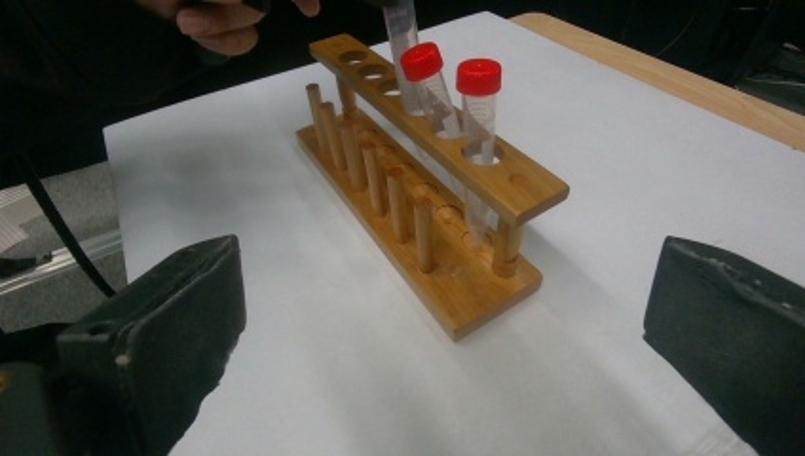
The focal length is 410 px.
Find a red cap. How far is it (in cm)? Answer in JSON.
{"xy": [479, 71], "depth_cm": 18.8}
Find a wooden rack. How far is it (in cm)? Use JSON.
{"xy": [471, 278], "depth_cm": 25.1}
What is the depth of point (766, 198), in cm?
30.2
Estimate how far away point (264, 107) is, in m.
0.441
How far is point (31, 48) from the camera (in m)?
0.224
